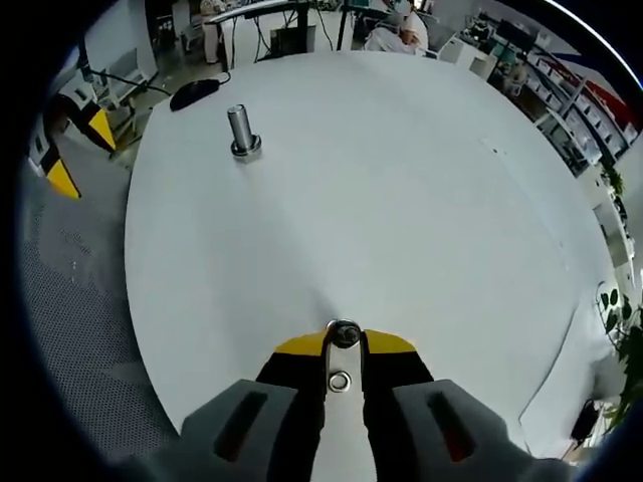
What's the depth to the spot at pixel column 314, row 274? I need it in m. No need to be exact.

0.17 m or so.

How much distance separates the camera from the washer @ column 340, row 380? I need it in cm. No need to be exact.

14 cm, roughly.

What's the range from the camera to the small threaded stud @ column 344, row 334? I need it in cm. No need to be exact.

12 cm from the camera.

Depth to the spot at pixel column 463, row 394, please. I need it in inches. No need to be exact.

The camera is 2 in from the spot at pixel column 463, row 394.

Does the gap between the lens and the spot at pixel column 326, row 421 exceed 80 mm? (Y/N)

Y.

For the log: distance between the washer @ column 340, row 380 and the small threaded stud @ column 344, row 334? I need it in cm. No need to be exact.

About 6 cm, straight-line.

